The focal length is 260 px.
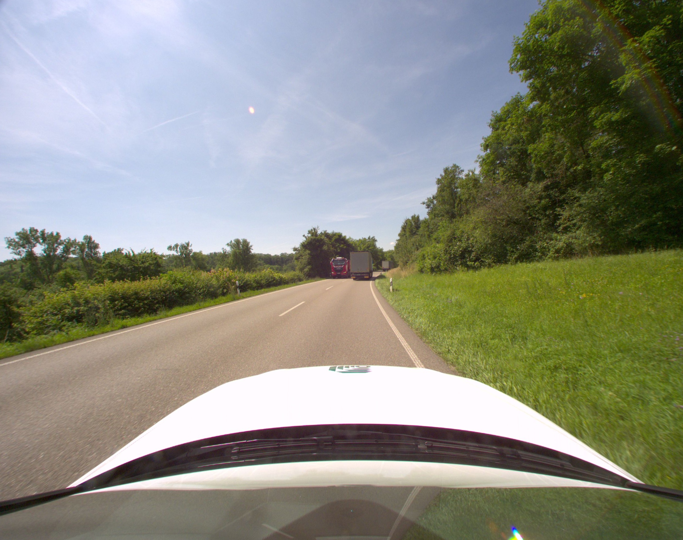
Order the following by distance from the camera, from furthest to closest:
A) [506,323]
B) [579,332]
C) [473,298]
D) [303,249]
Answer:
[303,249] > [473,298] > [506,323] > [579,332]

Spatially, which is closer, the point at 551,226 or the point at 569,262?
the point at 569,262

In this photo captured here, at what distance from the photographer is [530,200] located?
16895mm

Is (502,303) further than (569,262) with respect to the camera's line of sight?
No

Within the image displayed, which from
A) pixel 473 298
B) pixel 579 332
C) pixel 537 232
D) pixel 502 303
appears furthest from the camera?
pixel 537 232

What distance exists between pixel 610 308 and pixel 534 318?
1.57 meters

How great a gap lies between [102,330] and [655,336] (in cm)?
1164

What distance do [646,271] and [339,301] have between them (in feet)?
35.5

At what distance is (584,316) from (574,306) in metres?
1.30

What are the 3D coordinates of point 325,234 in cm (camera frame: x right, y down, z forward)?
(-443, -727, 5462)

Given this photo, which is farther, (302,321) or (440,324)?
(302,321)

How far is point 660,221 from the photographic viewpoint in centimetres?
1026

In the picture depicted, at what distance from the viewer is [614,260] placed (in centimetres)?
1083

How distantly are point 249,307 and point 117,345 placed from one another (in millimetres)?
5540

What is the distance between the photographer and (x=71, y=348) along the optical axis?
17.5ft

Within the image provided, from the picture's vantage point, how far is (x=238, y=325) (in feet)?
23.7

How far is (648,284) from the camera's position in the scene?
6.62 metres

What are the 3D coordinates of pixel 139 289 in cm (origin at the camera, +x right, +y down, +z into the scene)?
(-887, 91, 1098)

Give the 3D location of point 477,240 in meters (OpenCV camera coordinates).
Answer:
(11.14, -2.35, 21.67)

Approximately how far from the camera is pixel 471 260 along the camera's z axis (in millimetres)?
19664

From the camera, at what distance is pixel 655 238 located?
11.3m

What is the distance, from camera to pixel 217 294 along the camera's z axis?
16.7 metres

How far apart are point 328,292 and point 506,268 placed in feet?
38.1
